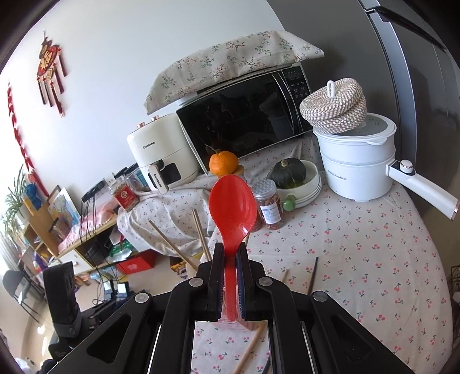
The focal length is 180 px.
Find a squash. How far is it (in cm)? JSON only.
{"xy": [222, 162], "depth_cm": 46.8}
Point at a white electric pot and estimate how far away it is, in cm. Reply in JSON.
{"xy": [361, 168], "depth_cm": 30.8}
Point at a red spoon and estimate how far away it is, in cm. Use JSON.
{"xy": [232, 201], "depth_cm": 12.6}
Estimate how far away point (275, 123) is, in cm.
53.9
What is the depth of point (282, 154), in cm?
62.5
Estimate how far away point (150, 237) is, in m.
0.715
